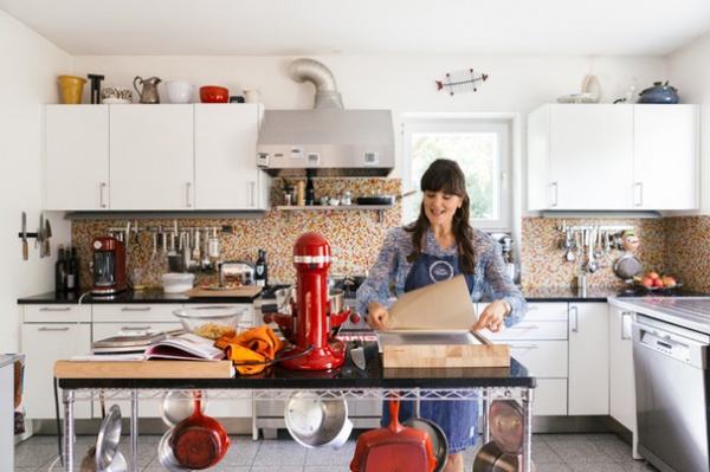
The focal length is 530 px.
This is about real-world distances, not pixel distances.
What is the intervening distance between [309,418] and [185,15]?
2693 millimetres

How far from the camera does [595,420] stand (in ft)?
11.7

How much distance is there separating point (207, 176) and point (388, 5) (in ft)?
5.38

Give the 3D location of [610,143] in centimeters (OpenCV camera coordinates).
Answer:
(176, -64, 364)

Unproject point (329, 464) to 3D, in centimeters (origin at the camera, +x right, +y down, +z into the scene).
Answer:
(-15, 131, 303)

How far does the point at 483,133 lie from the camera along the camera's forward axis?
166 inches

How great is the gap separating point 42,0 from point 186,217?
5.15ft

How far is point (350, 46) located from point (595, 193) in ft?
6.57

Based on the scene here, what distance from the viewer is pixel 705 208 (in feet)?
11.8

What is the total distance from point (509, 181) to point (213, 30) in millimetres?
2461

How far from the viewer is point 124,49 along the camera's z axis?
12.6 ft

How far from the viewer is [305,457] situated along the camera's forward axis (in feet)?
10.3

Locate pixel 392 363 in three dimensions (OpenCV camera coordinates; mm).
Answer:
(95, 326, 1348)

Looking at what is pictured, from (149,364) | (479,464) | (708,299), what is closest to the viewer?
(149,364)

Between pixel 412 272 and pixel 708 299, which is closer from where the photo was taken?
pixel 412 272

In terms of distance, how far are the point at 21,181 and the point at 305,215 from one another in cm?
189

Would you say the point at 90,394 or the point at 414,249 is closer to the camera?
the point at 90,394

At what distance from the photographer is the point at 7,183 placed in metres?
3.27

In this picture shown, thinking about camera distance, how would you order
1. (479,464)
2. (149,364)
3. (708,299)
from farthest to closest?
(708,299) > (479,464) > (149,364)

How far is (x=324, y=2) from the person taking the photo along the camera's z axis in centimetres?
304

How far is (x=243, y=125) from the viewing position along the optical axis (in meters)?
3.64

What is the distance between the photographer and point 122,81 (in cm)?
399

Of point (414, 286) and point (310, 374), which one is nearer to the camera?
point (310, 374)
